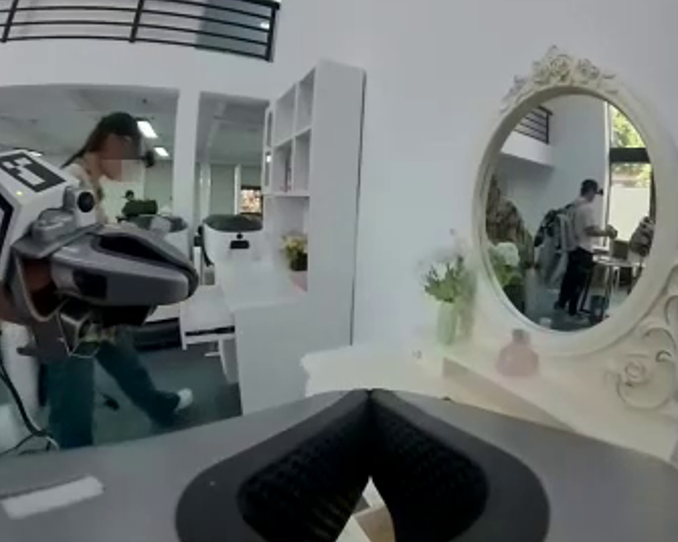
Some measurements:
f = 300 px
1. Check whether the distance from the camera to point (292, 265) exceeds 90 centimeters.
yes
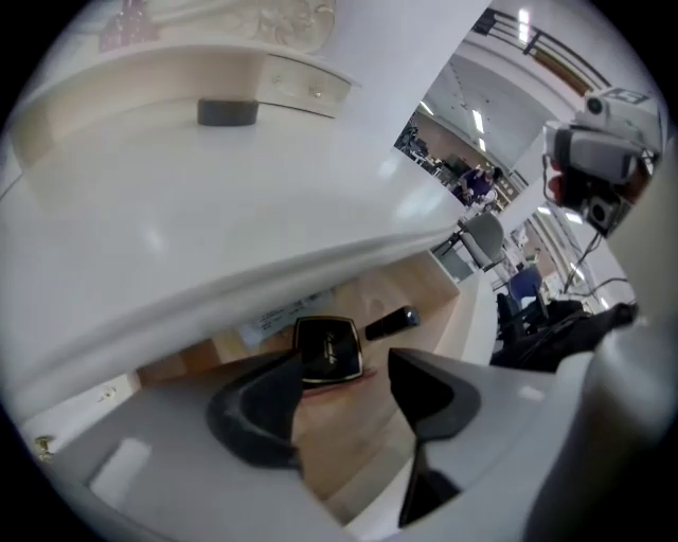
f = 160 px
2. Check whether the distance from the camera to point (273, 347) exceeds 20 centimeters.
no
